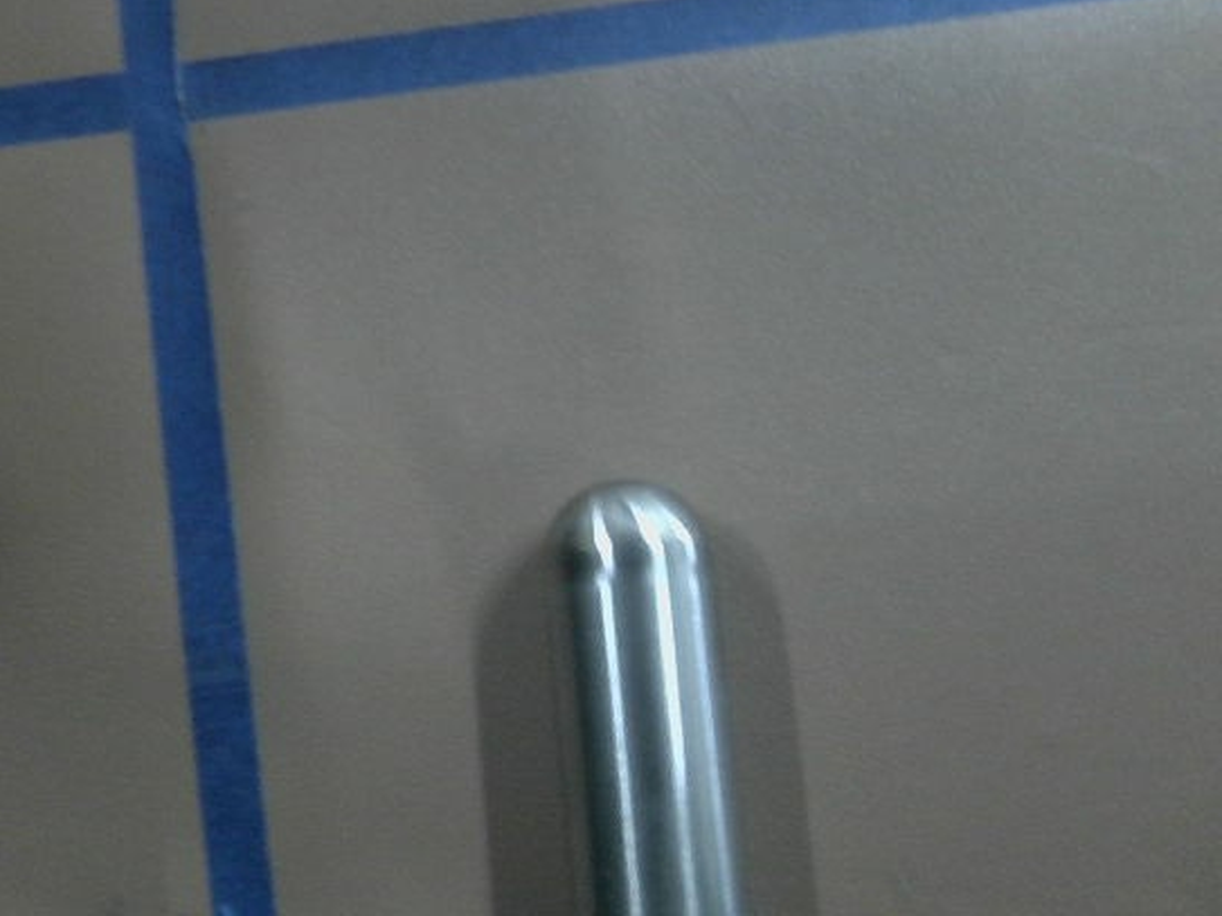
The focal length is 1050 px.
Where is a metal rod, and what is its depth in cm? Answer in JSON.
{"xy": [629, 543], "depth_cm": 14.5}
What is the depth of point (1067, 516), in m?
0.161
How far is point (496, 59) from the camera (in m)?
0.167
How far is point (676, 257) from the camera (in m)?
0.164
